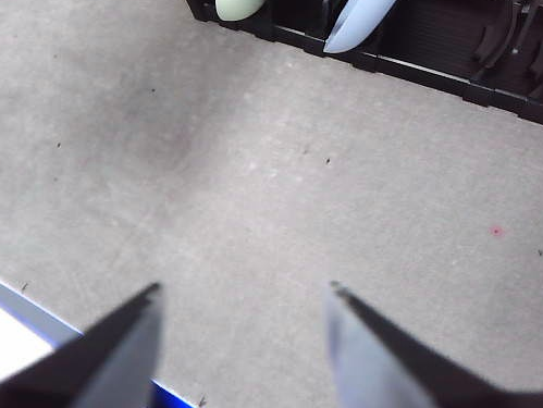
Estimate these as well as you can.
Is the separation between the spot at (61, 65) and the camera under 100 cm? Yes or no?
Yes.
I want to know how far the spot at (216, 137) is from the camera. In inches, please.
I'd say 20.1 in.
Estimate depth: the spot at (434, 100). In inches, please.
Approximately 19.0 in.
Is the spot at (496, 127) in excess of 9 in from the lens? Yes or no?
Yes.
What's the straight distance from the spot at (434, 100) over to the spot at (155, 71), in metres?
It comes to 0.302 m.
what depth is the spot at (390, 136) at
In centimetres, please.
47.7 cm.
